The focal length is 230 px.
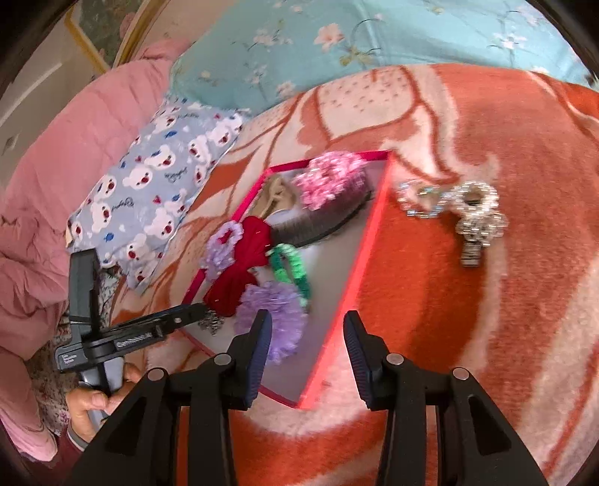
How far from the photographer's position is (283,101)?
0.477m

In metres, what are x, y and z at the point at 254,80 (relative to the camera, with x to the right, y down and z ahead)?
(-0.123, -0.443, 0.447)

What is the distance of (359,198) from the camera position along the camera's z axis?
0.760 feet

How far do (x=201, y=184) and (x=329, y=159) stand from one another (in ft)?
1.303

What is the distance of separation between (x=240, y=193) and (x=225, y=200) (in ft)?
0.129

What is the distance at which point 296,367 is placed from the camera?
18.4 cm

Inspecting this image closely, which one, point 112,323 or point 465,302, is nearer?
point 465,302

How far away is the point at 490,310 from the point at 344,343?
12.7cm

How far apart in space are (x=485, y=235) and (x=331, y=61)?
1.457 ft

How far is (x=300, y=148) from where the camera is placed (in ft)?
1.279

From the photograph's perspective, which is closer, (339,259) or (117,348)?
(117,348)

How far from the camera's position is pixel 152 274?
44.0 cm

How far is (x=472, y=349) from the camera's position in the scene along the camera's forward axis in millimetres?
126

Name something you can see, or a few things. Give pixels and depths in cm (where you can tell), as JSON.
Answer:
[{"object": "pearl bracelets", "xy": [464, 209]}, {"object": "blanket", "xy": [487, 318], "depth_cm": 13.1}]

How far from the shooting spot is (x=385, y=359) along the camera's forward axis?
7.6 cm

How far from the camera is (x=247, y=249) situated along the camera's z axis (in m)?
0.277

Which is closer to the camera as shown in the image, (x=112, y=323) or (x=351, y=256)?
(x=351, y=256)

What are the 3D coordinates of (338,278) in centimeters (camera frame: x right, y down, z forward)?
(3.3, 2.1, 21.7)
